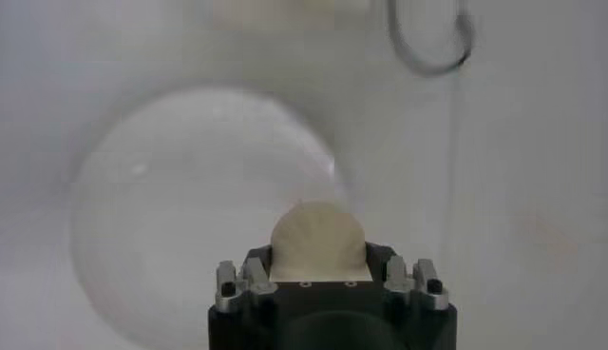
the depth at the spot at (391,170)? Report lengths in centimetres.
46.2 centimeters.
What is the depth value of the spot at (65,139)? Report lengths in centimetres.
32.5 centimeters.
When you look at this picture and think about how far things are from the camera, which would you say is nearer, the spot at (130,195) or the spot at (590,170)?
The spot at (130,195).
